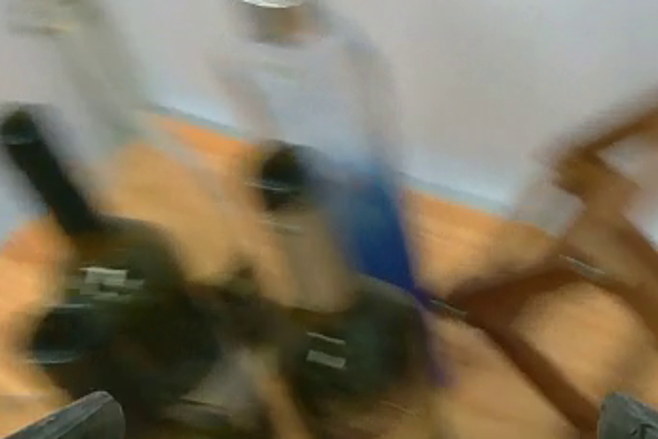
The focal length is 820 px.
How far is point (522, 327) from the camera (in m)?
0.413
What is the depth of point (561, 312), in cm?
58.2
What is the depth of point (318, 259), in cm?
32.8
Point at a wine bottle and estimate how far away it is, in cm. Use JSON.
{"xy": [356, 377], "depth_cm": 36.2}
